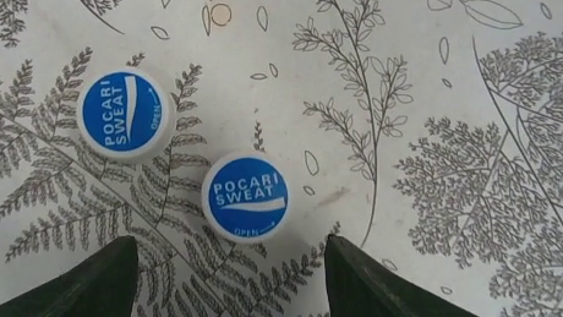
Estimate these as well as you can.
Q1. What's the left-right separation from the fingertips to the blue-and-white label seen at [121, 105] (cm)?
A1. left: 3.4 centimeters

Q2. How far away from the viewer does the blue-and-white label seen at [121, 105] sit (cm)?
A2. approx. 14.7 centimeters

Q3. How far to the left or right of where the gripper is pointing is the blue bottle cap seen at [244, 186] (cm)?
A3. right: 0.4 centimeters

Q4. Determine the axial distance between the fingertips and the blue bottle cap seen at [244, 186]. Report lengths in cm.
A4. approx. 1.3 centimeters

